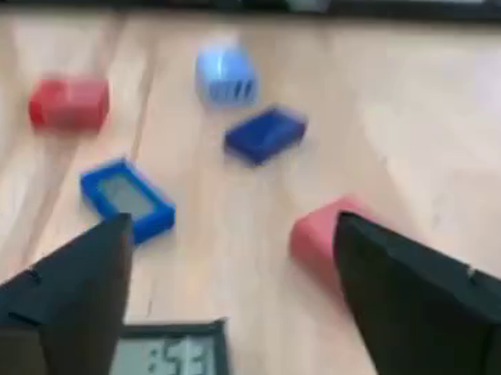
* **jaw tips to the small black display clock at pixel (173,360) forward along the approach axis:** 6 centimetres
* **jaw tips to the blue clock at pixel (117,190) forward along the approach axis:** 17 centimetres
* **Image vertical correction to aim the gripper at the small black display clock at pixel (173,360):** Down
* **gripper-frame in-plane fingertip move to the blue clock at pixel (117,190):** 6 centimetres to the left, 7 centimetres down
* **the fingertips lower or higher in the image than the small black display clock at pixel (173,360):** Higher
